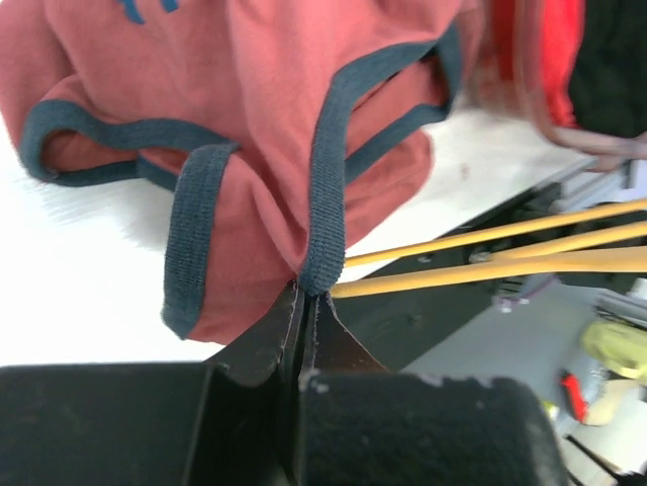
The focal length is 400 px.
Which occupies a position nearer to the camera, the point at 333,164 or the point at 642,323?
the point at 333,164

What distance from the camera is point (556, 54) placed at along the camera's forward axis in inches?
10.61

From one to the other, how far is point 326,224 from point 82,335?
0.701 ft

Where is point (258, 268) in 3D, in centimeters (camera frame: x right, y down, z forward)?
(-2.2, 0.7, 13.9)

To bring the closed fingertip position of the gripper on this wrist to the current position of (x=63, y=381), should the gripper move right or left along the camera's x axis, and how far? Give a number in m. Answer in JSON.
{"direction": "left", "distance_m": 0.017}

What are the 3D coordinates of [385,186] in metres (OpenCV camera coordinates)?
(0.047, -0.044, 0.290)

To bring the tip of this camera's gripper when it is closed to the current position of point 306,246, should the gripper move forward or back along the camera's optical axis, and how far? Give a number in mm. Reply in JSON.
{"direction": "back", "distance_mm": 26}

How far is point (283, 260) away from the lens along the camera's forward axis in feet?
0.45

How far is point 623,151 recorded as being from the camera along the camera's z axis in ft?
1.27

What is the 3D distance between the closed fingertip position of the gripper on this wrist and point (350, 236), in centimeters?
16.5

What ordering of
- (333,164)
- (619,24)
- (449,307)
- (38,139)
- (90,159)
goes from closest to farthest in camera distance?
(333,164), (38,139), (90,159), (619,24), (449,307)

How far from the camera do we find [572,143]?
32.5cm

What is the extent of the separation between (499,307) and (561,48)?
1.137 feet

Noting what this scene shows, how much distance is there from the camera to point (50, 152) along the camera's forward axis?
0.670 ft

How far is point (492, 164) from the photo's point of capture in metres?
0.44

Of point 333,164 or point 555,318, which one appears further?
point 555,318

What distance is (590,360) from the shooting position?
771 mm

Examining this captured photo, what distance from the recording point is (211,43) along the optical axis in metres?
0.18

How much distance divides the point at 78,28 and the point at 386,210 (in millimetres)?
227

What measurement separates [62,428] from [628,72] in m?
0.49

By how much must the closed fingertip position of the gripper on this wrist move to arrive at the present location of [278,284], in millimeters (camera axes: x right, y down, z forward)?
(-10, -4, -8)

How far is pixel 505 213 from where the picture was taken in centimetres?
48.0

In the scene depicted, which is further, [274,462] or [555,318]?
[555,318]

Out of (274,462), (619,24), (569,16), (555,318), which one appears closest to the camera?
(274,462)

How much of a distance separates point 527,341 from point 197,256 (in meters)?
0.60

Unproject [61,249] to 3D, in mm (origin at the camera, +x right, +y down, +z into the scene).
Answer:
(-156, 1, 235)

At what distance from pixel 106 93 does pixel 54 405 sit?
21.1 cm
